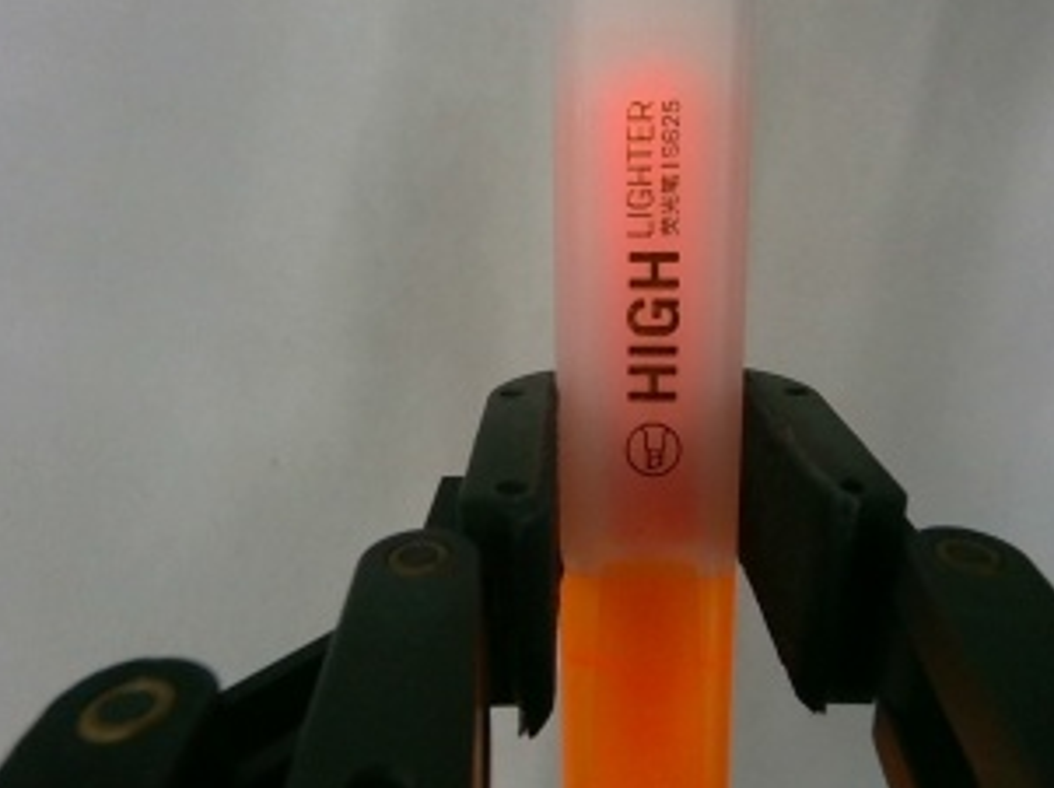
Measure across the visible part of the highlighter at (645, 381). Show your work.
Physical span ~ 2.0 cm
Endpoints: (558, 381), (740, 381)
Span in pixels = 740 - 558 = 182 px
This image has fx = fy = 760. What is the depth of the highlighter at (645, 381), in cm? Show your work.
Depth = focal length * physical span / span in pixels = 760 * 2.0 / 182 = 8.4 cm
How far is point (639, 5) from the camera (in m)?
0.077
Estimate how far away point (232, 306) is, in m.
0.151
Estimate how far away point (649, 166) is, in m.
0.078
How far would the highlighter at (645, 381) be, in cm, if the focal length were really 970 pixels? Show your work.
Depth = focal length * physical span / span in pixels = 970 * 2.0 / 182 = 10.7 cm
